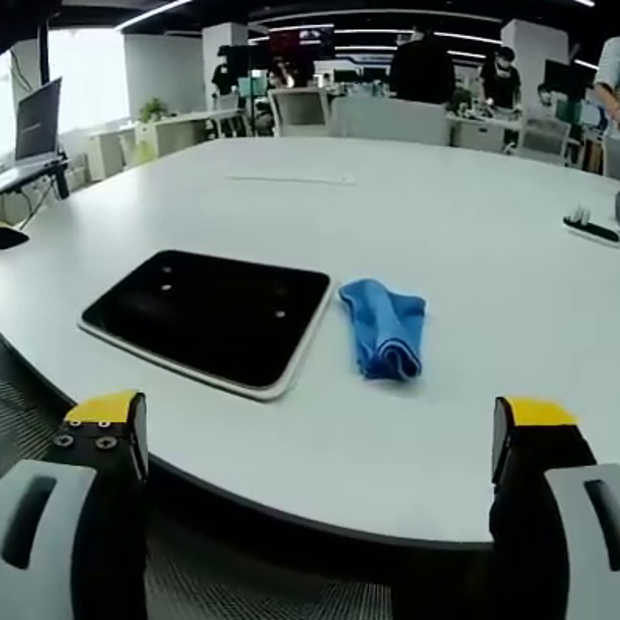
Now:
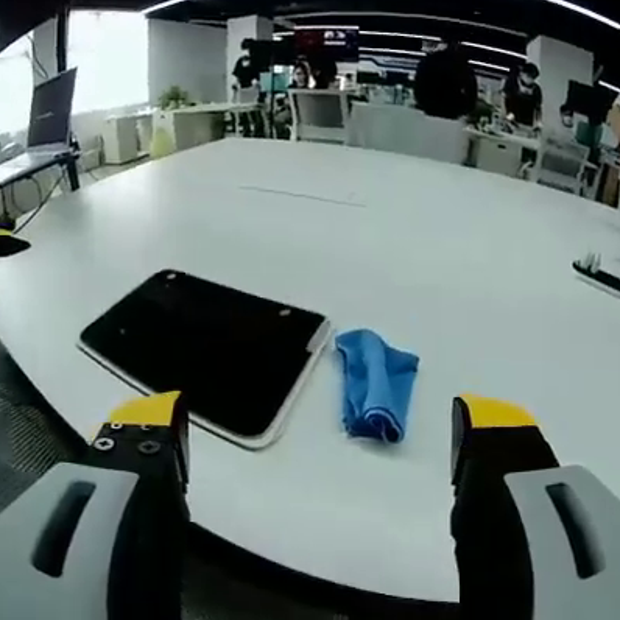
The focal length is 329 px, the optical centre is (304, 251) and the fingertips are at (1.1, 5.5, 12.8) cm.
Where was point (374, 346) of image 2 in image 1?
[379, 293]
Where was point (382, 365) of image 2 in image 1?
[389, 309]
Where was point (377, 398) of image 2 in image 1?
[389, 332]
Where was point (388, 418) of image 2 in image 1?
[404, 349]
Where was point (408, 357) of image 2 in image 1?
[414, 300]
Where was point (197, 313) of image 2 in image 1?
[197, 285]
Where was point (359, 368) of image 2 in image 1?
[366, 314]
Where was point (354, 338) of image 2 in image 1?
[358, 288]
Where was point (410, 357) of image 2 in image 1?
[416, 300]
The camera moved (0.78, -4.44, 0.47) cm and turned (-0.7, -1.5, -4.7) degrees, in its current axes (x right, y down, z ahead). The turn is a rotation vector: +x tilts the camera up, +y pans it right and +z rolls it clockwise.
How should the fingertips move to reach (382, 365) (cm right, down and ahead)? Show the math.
In image 1: (389, 309)
Lens distortion: too large to triangulate
Estimated depth ≈ 23.9 cm
Right of the camera ≈ 6.0 cm
Down from the camera ≈ 8.9 cm
From the fingertips = (right, down, depth) − fingertips = (6.0, 8.9, 23.9) − (1.1, 5.5, 12.8) = (4.9, 3.4, 11.1) cm
Between the fingers? no
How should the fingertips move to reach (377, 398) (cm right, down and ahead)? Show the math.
In image 1: (389, 332)
Lens distortion: too large to triangulate
Estimated depth ≈ 20.6 cm
Right of the camera ≈ 5.0 cm
Down from the camera ≈ 10.1 cm
From the fingertips = (right, down, depth) − fingertips = (5.0, 10.1, 20.6) − (1.1, 5.5, 12.8) = (3.9, 4.6, 7.8) cm
Between the fingers? no
